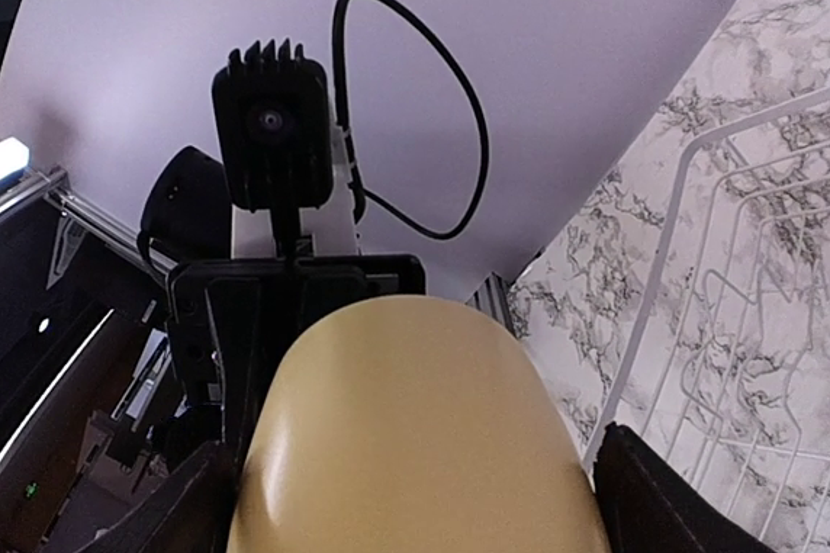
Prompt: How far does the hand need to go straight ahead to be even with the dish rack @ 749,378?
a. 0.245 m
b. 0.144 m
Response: b

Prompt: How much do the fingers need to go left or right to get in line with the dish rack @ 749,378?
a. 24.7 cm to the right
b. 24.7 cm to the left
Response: a

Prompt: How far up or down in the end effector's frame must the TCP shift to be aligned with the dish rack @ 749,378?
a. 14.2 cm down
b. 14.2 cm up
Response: a

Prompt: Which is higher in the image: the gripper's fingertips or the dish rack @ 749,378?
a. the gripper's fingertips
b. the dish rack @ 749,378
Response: b

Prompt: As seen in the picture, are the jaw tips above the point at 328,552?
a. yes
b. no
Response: a

